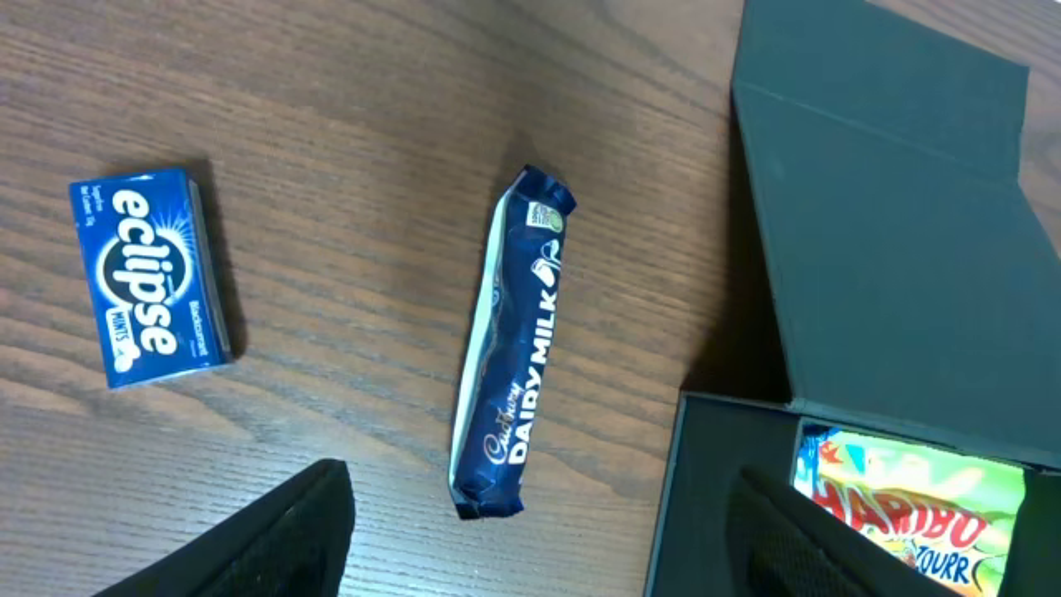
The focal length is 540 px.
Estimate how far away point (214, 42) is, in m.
0.227
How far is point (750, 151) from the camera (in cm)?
25.9
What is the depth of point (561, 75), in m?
0.263
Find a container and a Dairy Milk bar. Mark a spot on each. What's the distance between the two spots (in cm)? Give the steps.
Container: at (896, 216), depth ≈ 26.7 cm
Dairy Milk bar: at (518, 339), depth ≈ 22.3 cm
Offset across the image ≈ 19.6 cm
Depth offset = 26.7 − 22.3 = 4.4 cm
Total distance = √(offset across the image² + depth offset²) = √(19.6² + 4.4²) = 20.1 cm
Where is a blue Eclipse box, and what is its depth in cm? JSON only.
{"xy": [150, 274], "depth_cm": 19.5}
